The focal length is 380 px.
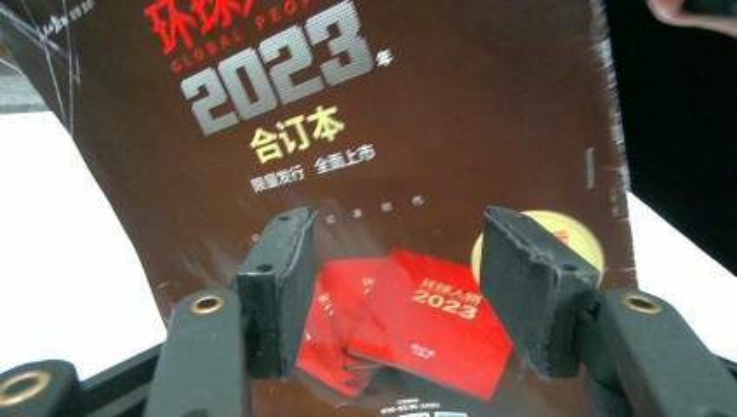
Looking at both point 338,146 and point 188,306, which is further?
point 338,146

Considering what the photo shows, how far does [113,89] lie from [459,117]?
15.8 cm

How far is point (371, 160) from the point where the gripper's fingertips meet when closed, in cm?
4.3

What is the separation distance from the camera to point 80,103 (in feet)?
0.611

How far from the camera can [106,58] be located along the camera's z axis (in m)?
0.168

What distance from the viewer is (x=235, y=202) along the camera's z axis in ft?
0.577

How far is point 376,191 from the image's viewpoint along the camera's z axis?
152 mm

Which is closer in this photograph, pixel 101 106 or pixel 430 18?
pixel 430 18

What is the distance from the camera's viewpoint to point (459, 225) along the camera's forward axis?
14.6 centimetres

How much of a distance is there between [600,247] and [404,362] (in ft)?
0.336

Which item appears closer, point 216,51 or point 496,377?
point 216,51

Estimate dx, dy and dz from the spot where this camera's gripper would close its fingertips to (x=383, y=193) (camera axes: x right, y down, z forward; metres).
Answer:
(-0.003, -0.014, 0.038)

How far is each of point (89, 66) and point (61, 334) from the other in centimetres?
16.0

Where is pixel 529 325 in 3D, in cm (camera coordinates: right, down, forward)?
(3.4, 2.5, 7.9)

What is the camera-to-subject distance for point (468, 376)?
17.3 centimetres

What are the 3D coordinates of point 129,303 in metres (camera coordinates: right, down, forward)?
(-0.157, 0.062, 0.246)

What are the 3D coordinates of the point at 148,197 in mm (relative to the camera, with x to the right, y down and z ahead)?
(-113, -6, 193)

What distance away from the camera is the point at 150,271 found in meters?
0.214

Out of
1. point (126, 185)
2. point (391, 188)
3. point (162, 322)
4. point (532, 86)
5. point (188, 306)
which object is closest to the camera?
point (188, 306)

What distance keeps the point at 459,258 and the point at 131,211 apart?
0.174m

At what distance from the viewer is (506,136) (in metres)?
0.127

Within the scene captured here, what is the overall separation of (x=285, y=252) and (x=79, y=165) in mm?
339

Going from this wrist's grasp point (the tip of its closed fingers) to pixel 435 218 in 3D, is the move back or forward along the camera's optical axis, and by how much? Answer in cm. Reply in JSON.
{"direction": "forward", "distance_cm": 3.4}

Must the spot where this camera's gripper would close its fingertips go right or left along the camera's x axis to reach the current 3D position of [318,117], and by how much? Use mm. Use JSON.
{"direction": "left", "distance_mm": 29}

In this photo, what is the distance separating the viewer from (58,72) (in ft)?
0.597

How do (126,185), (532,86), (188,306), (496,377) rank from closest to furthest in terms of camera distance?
(188,306), (532,86), (496,377), (126,185)

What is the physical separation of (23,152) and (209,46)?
28.4 cm
